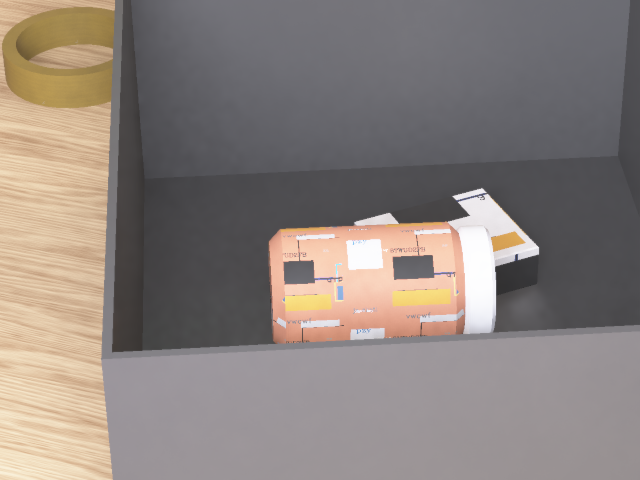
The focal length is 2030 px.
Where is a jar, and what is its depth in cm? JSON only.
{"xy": [381, 282], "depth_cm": 98.8}
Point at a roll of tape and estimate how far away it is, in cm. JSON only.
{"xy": [57, 35], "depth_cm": 138.1}
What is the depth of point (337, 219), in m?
1.202
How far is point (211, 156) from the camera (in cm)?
123.6
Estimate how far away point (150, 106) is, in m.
1.213
